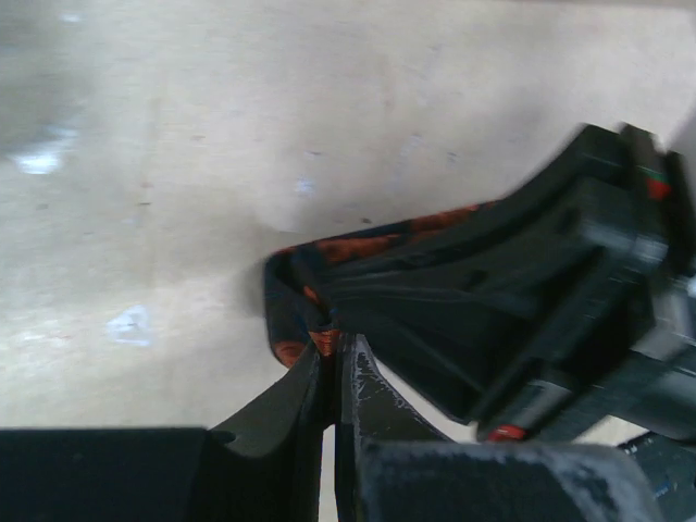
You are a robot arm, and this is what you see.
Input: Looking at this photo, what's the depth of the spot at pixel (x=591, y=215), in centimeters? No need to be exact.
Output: Maybe 11 centimeters.
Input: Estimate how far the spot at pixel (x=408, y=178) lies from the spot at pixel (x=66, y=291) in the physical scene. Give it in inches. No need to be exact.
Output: That's roughly 6 inches.
